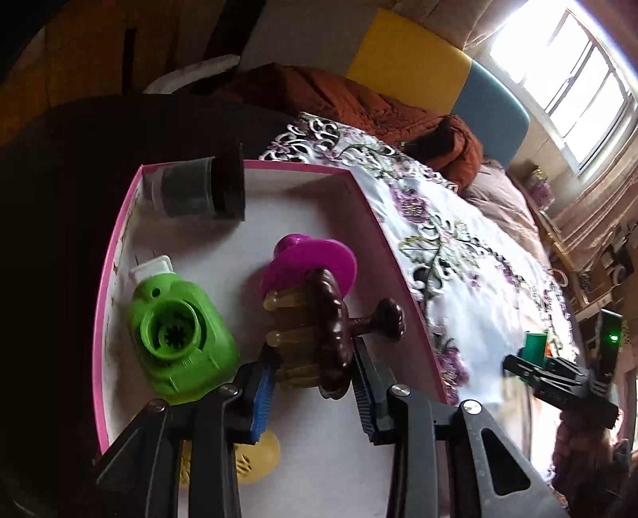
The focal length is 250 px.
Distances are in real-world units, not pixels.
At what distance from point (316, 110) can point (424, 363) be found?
1.717ft

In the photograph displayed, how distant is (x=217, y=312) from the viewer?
0.111 metres

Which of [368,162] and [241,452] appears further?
[368,162]

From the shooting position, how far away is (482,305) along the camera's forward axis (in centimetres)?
23.3

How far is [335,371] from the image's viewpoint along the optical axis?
0.307 ft

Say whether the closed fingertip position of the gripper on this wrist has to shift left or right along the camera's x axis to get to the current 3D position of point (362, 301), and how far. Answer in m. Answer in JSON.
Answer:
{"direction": "right", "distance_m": 0.036}

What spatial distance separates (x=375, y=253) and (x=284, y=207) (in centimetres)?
8.3

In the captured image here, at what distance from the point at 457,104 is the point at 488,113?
14.1cm

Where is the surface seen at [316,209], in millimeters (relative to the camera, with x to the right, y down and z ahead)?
(2, -60, 208)

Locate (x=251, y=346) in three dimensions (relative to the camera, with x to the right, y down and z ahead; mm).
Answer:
(-36, 39, 135)

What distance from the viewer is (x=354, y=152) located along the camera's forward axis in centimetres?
28.6

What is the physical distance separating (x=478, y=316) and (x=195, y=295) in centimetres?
26.3

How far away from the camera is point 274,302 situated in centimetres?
10.5

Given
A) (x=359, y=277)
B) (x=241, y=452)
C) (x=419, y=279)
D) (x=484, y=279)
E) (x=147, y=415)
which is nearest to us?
(x=147, y=415)

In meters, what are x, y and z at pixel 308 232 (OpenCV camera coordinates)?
(-0.004, -0.037, 0.192)

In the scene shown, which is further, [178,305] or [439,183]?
[439,183]

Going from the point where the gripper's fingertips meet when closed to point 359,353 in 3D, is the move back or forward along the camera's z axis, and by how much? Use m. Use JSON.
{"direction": "back", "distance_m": 0.030}

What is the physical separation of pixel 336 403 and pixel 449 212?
0.308 m

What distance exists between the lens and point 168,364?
0.085 m

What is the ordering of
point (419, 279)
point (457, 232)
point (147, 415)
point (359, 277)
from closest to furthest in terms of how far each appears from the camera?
1. point (147, 415)
2. point (359, 277)
3. point (419, 279)
4. point (457, 232)

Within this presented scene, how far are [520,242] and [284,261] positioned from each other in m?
0.676

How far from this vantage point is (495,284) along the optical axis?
273 mm

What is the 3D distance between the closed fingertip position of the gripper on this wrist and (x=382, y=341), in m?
0.058

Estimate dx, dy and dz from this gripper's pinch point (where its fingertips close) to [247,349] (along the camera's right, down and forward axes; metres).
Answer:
(-0.038, 0.006, 0.003)

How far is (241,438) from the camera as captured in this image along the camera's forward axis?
6.2 centimetres

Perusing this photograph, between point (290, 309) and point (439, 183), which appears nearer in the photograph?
point (290, 309)

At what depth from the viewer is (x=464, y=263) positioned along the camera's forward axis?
25.7 centimetres
